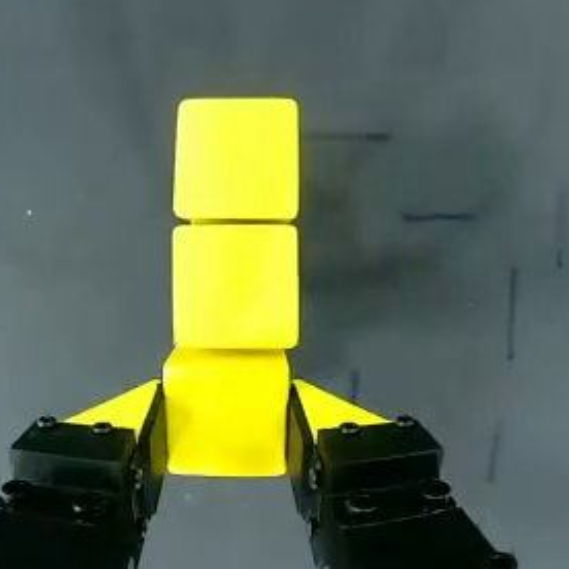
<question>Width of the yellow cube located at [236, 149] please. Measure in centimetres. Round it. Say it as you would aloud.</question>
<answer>three centimetres</answer>
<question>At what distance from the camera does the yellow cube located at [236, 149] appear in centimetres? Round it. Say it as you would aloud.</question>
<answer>eleven centimetres</answer>
